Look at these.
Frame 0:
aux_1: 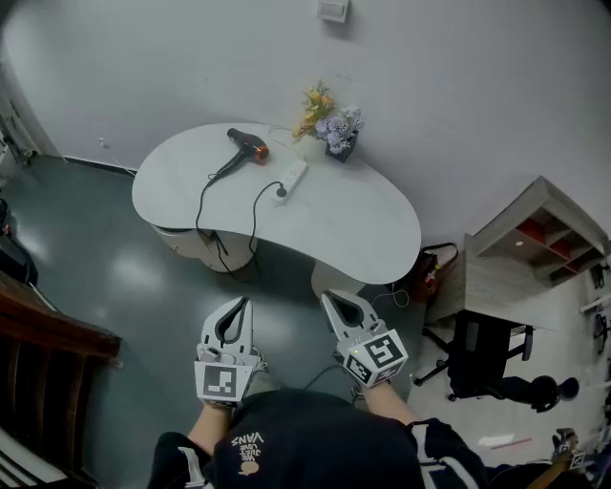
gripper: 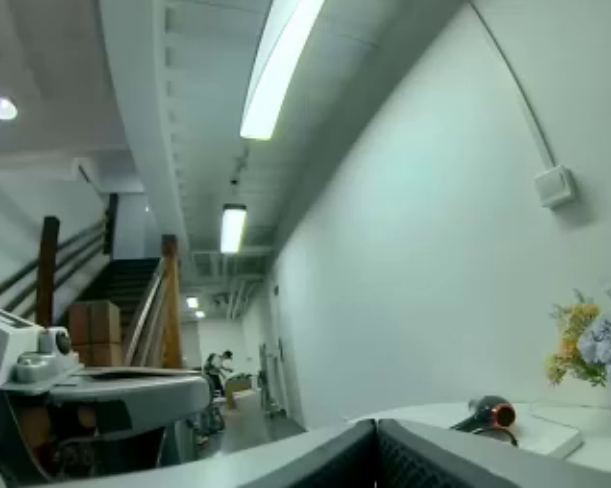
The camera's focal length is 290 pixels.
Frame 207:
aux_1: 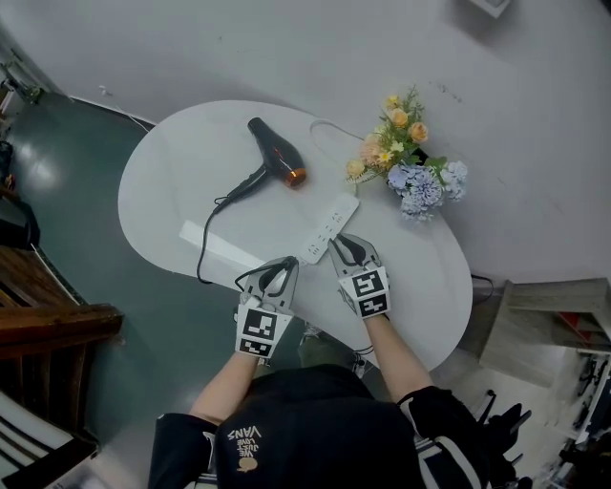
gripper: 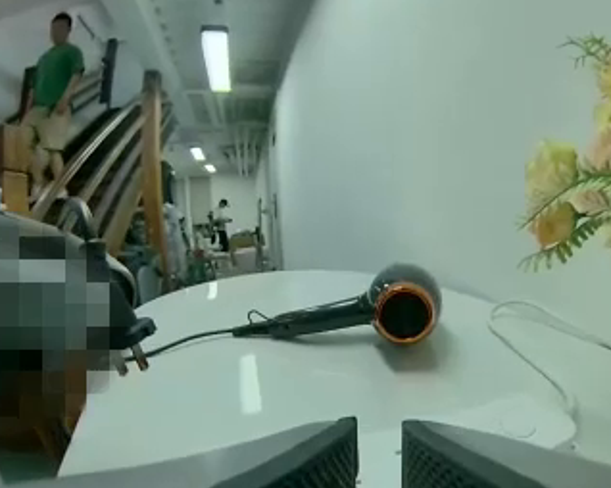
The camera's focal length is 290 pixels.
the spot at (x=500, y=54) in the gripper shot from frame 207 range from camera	0.38 m
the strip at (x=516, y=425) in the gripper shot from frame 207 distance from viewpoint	0.12 m
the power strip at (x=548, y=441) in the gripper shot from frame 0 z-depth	0.35 m
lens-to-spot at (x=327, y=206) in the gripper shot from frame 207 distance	1.50 m
